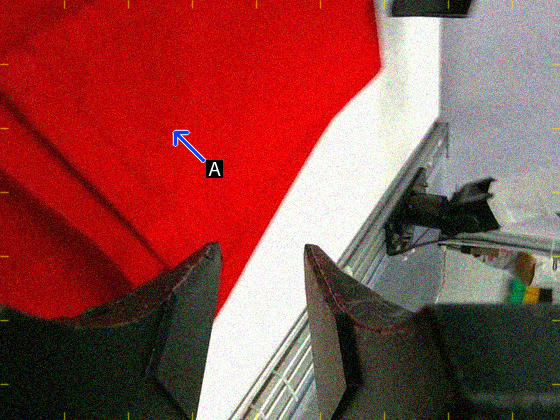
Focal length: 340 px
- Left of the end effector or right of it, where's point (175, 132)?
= left
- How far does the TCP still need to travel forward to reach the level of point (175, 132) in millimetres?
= 84
